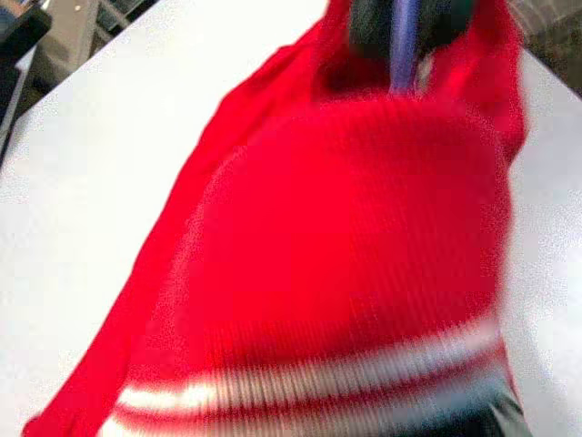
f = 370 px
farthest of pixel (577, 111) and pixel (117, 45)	Pixel (117, 45)
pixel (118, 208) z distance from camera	419 millimeters
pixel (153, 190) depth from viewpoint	399 millimeters
